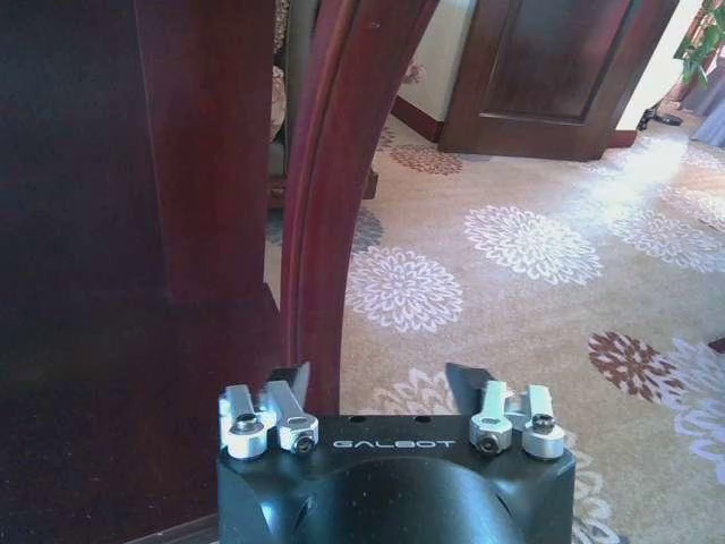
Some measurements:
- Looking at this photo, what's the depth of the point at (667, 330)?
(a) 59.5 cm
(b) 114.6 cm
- (b)
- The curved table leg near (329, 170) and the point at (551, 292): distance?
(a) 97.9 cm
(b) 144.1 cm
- (a)
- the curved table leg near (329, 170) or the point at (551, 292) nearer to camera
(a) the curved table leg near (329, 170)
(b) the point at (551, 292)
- (a)
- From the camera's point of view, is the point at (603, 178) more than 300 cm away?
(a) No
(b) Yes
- (a)
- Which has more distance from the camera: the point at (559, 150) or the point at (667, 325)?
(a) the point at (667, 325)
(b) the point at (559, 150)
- (b)
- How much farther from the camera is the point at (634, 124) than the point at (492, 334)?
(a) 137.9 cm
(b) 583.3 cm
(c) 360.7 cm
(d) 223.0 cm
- (a)
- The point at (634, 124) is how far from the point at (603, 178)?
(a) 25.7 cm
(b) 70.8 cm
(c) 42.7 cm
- (b)
